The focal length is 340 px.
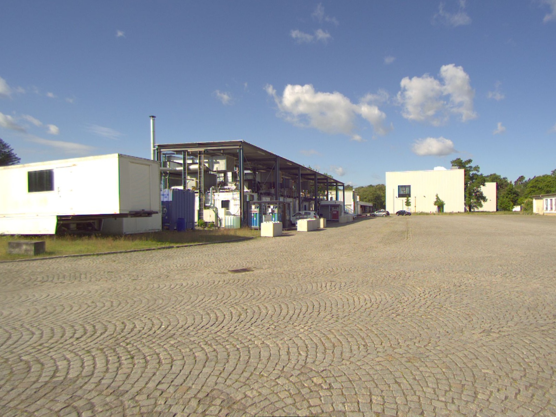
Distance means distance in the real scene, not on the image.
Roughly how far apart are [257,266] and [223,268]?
3.18 ft

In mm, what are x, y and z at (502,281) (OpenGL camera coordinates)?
(4422, -1391, -6579)

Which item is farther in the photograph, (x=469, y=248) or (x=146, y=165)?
(x=146, y=165)

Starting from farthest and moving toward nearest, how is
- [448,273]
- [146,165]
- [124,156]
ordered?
[146,165] → [124,156] → [448,273]

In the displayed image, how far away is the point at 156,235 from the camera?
55.2 ft

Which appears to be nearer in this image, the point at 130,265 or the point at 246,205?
the point at 130,265

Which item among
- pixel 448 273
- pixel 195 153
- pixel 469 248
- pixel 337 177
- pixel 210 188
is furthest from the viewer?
pixel 337 177

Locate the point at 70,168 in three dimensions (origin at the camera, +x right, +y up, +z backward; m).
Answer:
(-9.26, 1.72, -15.68)

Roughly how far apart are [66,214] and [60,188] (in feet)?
3.70

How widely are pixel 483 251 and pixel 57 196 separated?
690 inches

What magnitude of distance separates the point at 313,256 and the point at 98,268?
20.7ft

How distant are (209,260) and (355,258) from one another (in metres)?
4.43

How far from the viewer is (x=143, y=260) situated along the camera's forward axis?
1086 centimetres

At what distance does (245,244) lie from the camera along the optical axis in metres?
14.9

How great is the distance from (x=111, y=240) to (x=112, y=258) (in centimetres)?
334

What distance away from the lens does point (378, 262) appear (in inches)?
353

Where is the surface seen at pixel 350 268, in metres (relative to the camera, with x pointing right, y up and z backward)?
(1.76, -1.40, -8.20)

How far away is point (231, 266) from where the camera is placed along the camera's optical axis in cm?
1003

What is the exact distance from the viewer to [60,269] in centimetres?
942

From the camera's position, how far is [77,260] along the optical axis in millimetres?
10948

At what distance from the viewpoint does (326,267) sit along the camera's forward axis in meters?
8.53

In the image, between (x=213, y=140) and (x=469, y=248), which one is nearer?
(x=469, y=248)

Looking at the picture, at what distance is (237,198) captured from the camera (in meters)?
28.0
